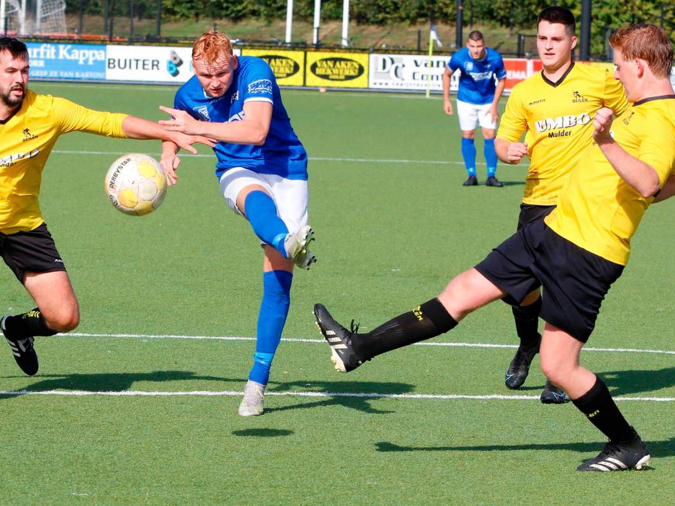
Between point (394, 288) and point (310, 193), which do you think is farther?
point (310, 193)

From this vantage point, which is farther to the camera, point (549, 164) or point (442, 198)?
point (442, 198)

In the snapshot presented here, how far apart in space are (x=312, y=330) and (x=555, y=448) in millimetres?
2979

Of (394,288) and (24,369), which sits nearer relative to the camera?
(24,369)

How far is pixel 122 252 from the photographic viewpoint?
1121 centimetres

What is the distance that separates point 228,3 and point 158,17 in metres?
20.1

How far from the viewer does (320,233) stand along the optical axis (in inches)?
498

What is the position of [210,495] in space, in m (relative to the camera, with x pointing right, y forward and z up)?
(-0.53, 4.93, -1.01)

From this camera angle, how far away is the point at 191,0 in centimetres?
6344

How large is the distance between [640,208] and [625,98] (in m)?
1.98

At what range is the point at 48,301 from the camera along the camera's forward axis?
21.4 feet

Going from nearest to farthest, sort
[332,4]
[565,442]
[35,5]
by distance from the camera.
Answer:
[565,442] < [35,5] < [332,4]

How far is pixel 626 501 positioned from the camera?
199 inches

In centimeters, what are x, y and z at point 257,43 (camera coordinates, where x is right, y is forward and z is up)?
(-272, 4021, 710)

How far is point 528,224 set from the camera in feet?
18.1

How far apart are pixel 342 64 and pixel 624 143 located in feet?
112

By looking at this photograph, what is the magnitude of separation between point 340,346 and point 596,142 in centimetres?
151

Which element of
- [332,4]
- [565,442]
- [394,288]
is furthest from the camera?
[332,4]

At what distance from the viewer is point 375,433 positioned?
19.7 ft

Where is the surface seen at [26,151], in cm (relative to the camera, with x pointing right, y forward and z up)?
(-169, 640, 55)

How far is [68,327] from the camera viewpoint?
6612mm

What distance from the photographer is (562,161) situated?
689 cm

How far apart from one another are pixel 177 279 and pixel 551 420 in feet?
14.8
